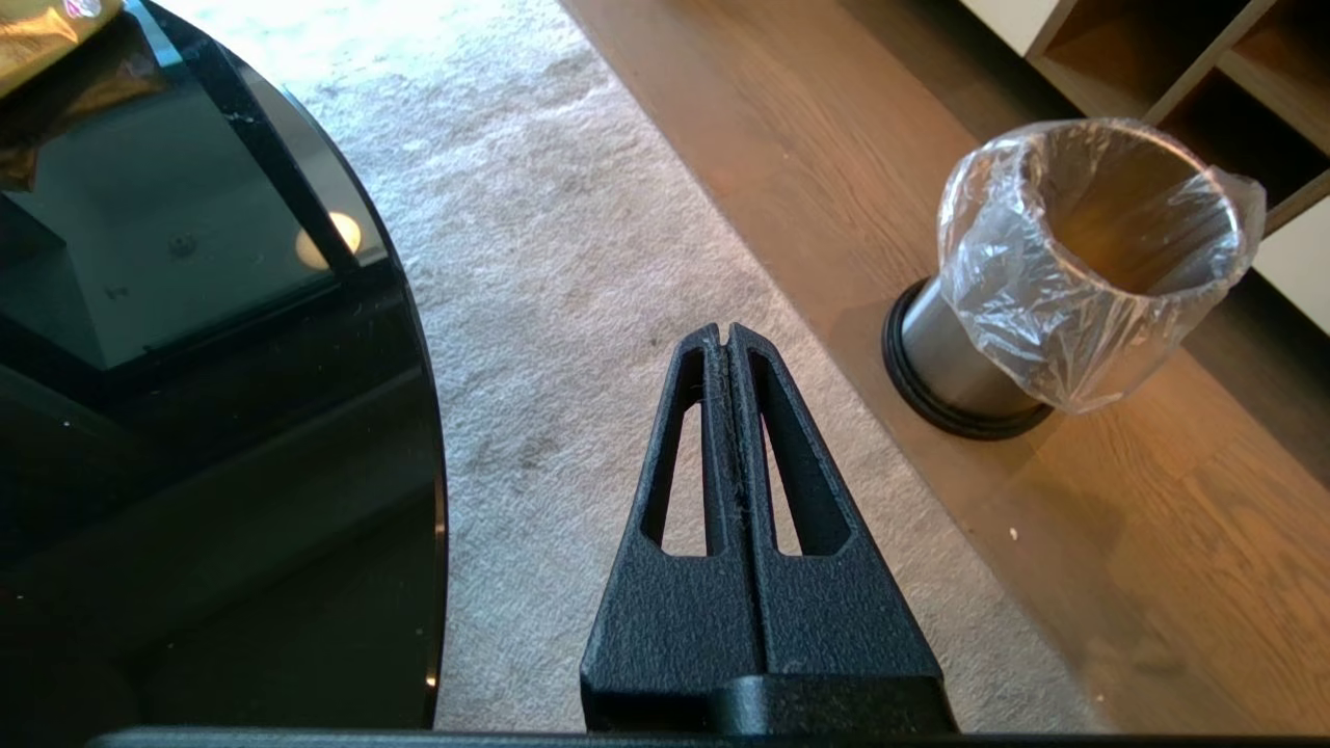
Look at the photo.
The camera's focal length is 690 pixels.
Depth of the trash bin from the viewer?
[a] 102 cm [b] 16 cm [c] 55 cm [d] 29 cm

[c]

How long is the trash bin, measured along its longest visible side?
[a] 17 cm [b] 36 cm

[b]

